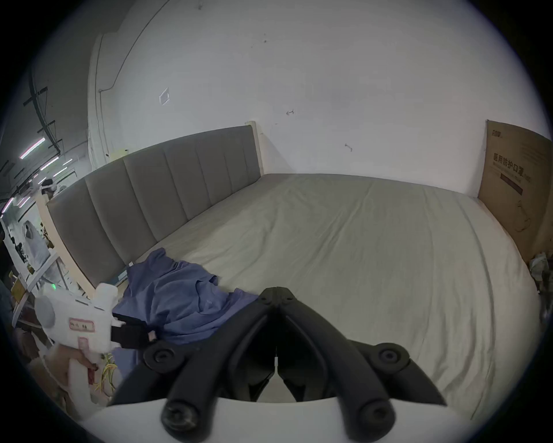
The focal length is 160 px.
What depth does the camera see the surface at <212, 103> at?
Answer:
100.6 cm
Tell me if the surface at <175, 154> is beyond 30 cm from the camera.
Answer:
yes
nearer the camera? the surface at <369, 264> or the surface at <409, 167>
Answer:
the surface at <369, 264>
